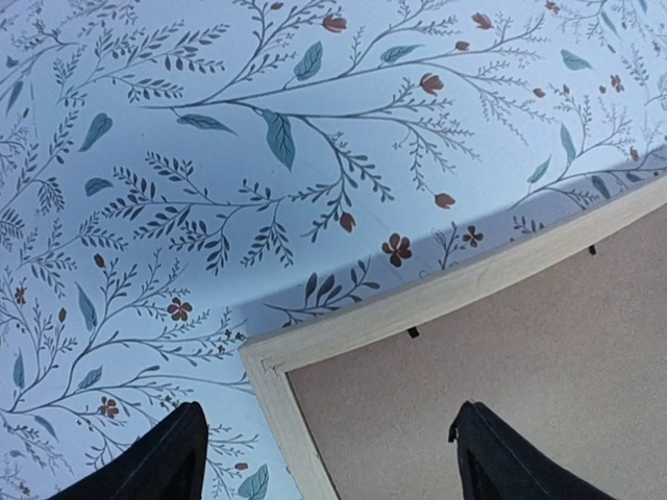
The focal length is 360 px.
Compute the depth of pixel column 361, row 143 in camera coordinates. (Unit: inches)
It's roughly 7.7 inches from the lens.

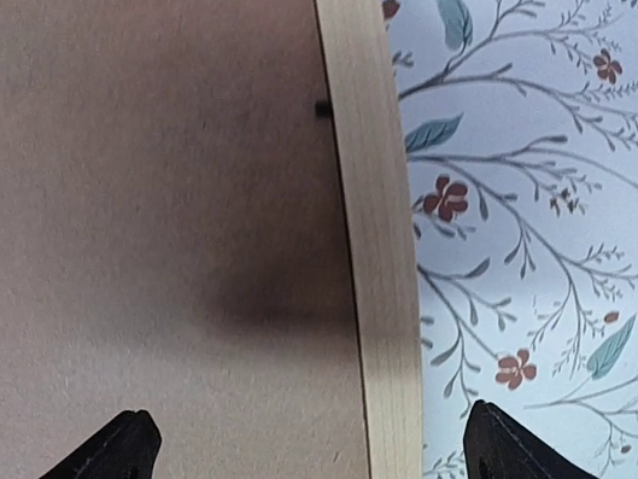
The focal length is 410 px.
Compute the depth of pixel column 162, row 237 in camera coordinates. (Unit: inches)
It's roughly 4.6 inches from the lens.

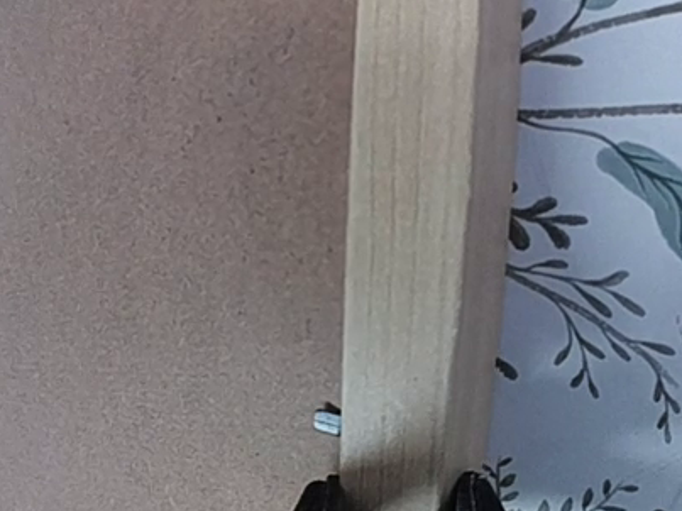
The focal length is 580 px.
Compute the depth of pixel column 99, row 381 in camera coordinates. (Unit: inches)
It's roughly 6.3 inches from the lens.

